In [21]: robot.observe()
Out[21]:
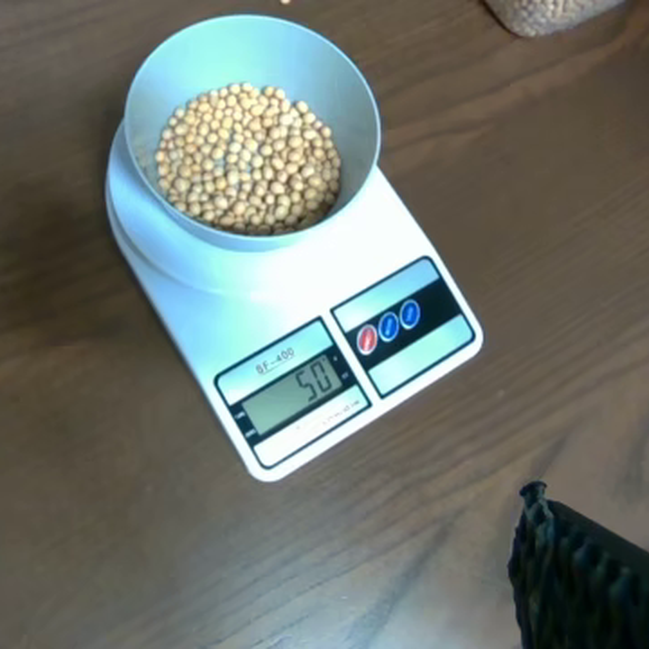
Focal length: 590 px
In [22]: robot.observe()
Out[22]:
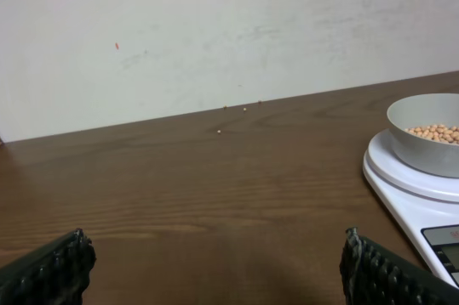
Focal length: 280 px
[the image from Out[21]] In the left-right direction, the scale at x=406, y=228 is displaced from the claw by 8.6cm right.
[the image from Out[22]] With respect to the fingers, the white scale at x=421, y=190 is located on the right.
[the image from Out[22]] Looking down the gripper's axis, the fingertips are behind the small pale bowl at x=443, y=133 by 22.7cm.
